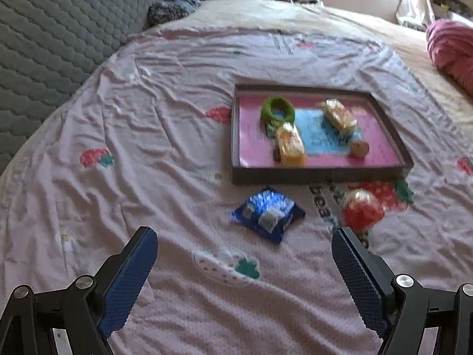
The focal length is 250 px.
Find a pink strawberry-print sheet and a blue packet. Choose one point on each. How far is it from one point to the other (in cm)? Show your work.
Pink strawberry-print sheet: at (236, 322), depth ≈ 22.0 cm
Blue packet: at (267, 212), depth ≈ 30.3 cm
Offset in the image plane ≈ 11.0 cm
Depth offset = 30.3 − 22.0 = 8.3 cm
Distance = √(offset in the image plane² + depth offset²) = √(11.0² + 8.3²) = 13.8 cm
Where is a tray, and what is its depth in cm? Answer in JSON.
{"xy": [389, 164], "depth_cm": 39.1}
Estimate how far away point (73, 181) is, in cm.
33.2
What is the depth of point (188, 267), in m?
0.260
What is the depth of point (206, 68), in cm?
59.6
